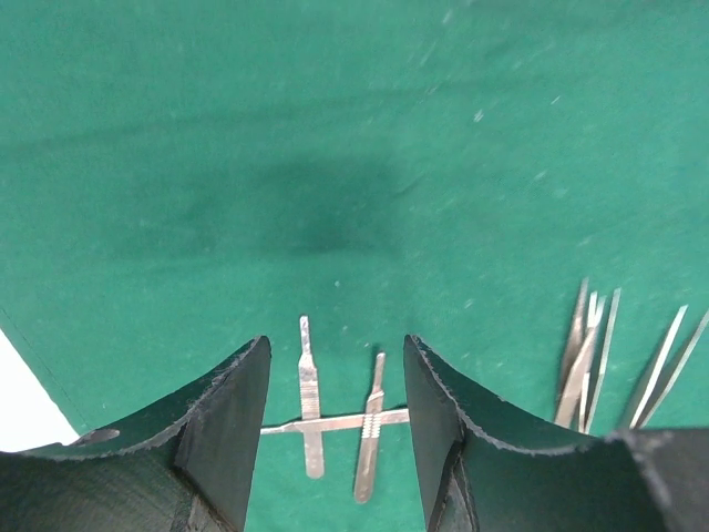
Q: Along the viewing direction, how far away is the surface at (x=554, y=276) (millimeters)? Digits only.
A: 211
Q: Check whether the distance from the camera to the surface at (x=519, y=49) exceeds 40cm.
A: no
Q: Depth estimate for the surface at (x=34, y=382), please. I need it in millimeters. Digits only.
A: 212
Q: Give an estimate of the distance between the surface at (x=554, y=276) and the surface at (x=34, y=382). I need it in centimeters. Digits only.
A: 26.2
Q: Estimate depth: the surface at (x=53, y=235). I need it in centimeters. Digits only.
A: 17.6
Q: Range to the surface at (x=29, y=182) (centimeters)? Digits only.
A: 16.5
